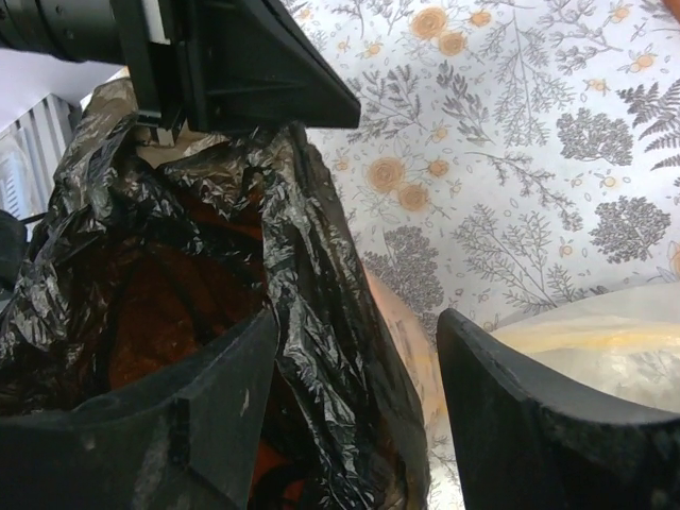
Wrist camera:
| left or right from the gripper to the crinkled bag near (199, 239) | left |
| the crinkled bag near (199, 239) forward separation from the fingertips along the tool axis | 101mm |
